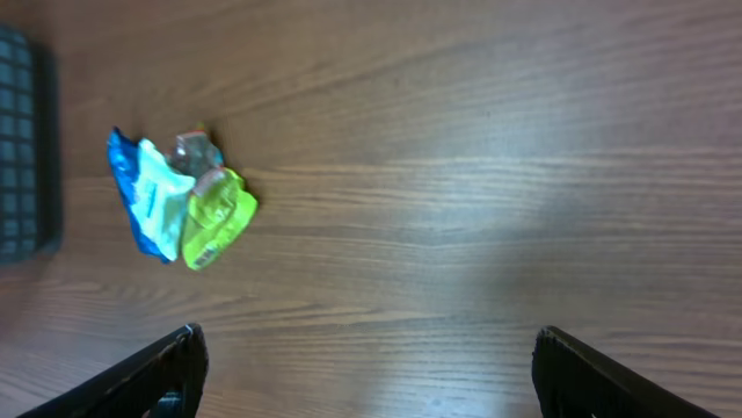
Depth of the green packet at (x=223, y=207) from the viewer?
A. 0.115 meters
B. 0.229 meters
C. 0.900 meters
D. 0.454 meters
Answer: D.
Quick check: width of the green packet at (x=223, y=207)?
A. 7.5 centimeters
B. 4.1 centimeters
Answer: A.
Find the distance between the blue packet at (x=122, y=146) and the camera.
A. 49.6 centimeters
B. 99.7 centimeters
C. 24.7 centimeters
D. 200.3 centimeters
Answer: A.
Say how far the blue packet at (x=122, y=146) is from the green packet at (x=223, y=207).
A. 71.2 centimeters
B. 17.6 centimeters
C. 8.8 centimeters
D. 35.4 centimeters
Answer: B.
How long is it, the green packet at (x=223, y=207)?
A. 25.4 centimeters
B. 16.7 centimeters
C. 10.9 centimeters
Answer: C.
